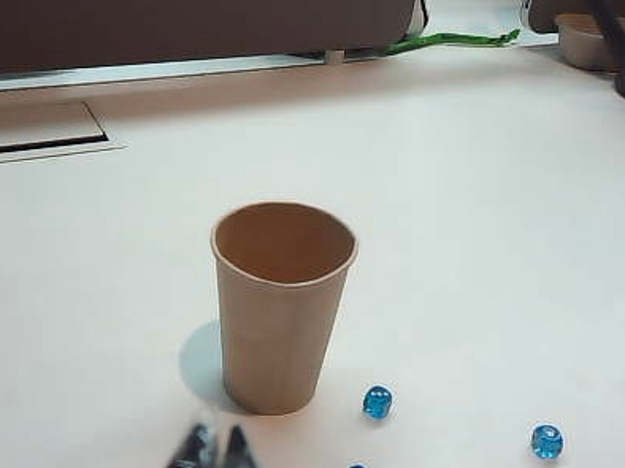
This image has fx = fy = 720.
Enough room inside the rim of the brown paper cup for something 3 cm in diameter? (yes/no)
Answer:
Yes
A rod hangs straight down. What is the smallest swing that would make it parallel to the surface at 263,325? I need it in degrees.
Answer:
9
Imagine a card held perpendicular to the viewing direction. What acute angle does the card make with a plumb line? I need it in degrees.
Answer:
32
